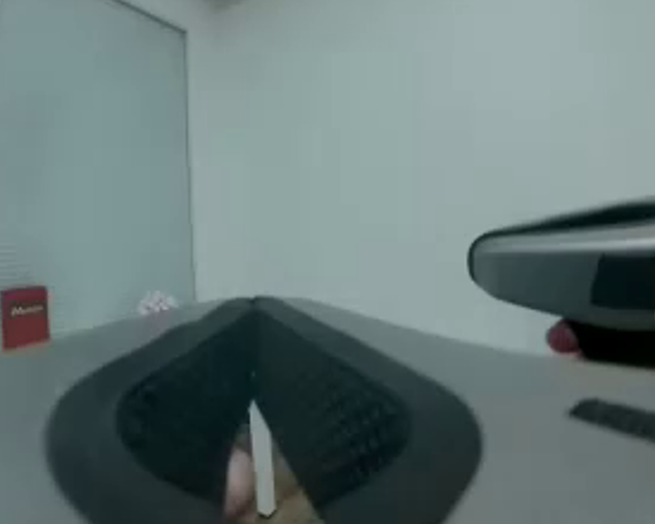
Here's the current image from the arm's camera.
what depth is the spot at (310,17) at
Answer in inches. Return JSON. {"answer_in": 63.1}
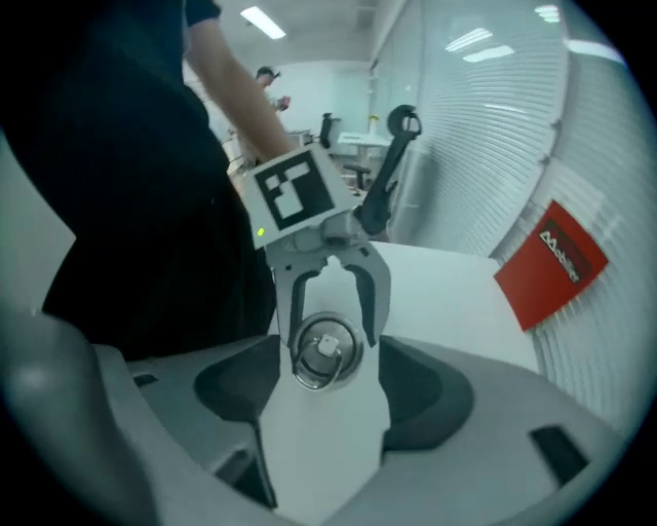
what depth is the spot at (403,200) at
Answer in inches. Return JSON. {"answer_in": 47.6}
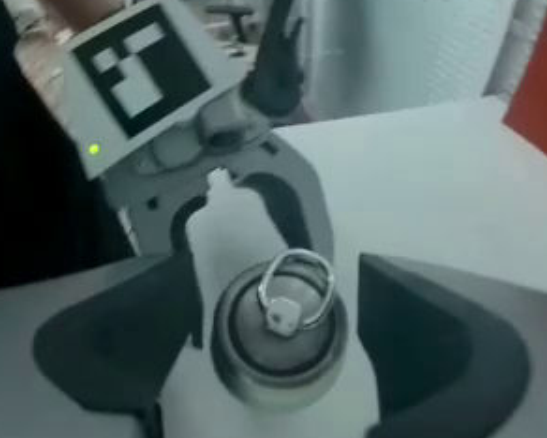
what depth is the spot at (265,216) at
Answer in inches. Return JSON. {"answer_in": 12.6}
